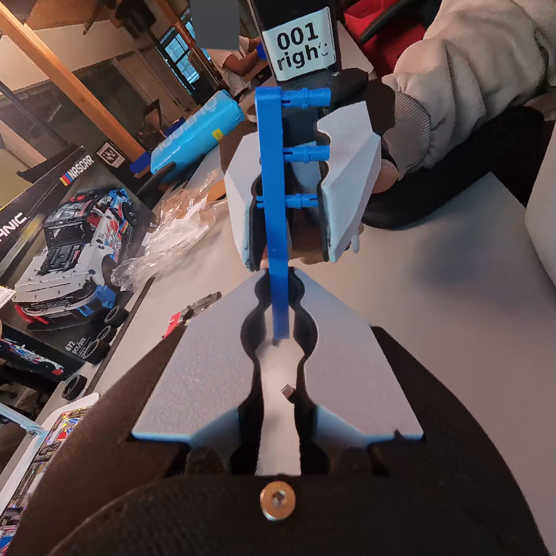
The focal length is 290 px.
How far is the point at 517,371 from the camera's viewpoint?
6.09 inches

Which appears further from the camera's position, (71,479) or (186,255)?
(186,255)

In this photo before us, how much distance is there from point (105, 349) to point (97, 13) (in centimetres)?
709.4

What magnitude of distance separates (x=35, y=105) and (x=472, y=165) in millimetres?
5938

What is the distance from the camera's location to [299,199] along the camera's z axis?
10.7 centimetres

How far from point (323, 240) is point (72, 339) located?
2.022ft

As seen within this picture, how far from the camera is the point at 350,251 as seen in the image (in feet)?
1.02

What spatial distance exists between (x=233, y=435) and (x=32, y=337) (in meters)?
0.61

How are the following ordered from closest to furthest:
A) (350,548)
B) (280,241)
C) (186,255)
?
(350,548)
(280,241)
(186,255)

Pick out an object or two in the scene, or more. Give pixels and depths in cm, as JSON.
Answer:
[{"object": "blue beam", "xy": [273, 191], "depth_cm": 10.4}, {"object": "grey table", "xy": [423, 327], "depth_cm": 20.3}]

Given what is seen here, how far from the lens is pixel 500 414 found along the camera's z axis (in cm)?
14.6

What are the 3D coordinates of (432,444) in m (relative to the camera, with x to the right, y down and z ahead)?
(0.033, 0.036, 0.060)

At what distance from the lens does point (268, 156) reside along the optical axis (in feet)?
0.32

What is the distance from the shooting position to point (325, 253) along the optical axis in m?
0.11

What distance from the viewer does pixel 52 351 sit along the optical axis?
1.741ft

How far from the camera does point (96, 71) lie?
5179mm

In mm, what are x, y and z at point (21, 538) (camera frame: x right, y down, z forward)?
(-42, 43, 46)
